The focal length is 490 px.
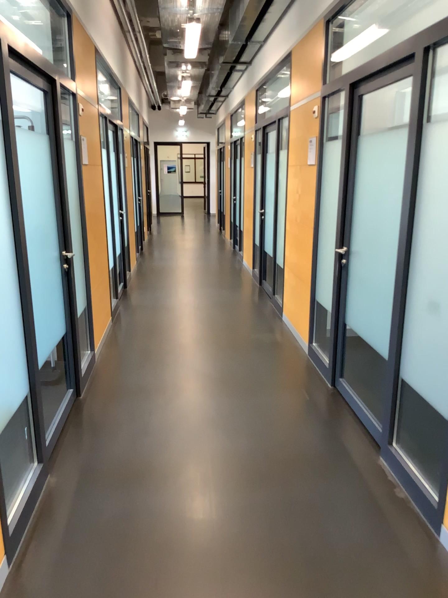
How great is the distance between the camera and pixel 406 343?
2453 mm

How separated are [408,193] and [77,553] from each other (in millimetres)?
2162

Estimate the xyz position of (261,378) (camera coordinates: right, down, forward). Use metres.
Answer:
(0.29, 0.66, 3.78)

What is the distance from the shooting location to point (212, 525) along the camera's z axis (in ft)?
7.25

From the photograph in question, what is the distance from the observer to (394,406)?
8.61ft

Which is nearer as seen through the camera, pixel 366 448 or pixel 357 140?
pixel 366 448

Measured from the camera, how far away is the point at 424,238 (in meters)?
2.29

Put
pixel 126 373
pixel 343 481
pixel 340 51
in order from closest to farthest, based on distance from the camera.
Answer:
pixel 343 481
pixel 126 373
pixel 340 51

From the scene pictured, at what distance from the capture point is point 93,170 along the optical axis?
159 inches

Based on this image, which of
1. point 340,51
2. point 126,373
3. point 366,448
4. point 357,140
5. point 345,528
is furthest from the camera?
point 340,51

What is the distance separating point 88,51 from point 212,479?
3.42 meters

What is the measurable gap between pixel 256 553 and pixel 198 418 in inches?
46.8

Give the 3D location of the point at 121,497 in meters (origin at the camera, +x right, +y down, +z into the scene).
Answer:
(-0.49, 0.99, 2.39)

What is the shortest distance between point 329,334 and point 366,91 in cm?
161

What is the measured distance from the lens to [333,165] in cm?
333

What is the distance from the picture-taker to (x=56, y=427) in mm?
2971

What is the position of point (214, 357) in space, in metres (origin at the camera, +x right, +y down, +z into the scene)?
(-0.07, 0.55, 4.19)

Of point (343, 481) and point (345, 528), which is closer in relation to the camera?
point (345, 528)

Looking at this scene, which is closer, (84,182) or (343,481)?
(343,481)

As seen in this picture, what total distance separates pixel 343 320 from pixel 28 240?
8.35 feet

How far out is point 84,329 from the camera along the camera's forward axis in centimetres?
394

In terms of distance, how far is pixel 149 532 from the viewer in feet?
7.10

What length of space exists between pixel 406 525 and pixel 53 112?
287 centimetres
